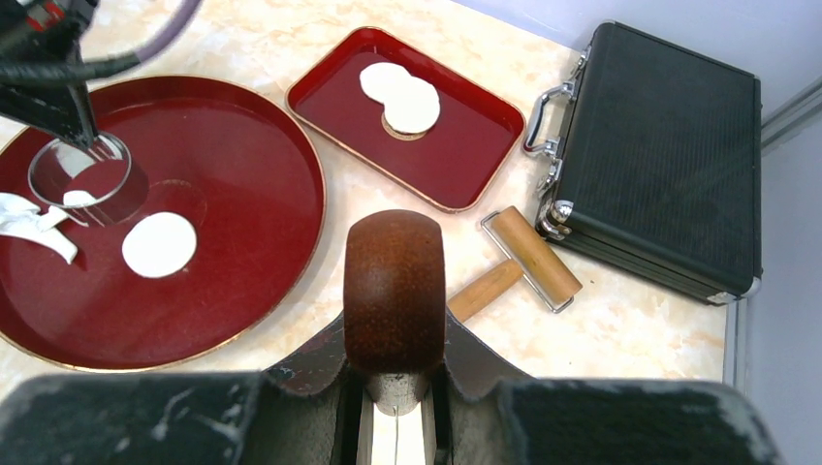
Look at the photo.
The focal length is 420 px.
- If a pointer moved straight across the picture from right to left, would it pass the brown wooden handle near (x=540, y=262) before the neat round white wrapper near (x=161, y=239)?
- Yes
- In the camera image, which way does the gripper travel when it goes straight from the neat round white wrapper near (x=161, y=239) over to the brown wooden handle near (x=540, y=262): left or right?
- Right
